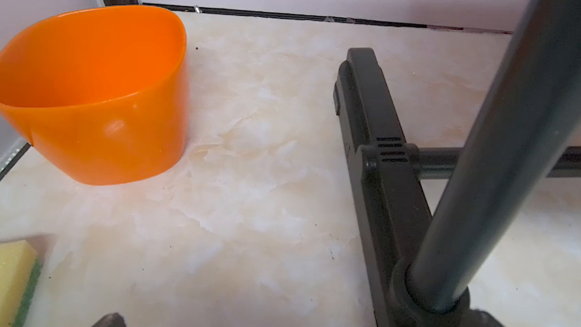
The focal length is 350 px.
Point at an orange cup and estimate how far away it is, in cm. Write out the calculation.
Pixel: (87, 78)
Opposite edges: (83, 10), (88, 183)
Size in the image = √((88 − 83)² + (183 − 10)²) = 173 px
Real size ≈ 12.2 cm
Depth = focal length × real size ÷ size in the image = 350 × 12.2 ÷ 173 = 24.7 cm
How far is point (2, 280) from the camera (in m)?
0.172
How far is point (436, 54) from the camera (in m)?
0.360
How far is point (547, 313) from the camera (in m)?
0.183
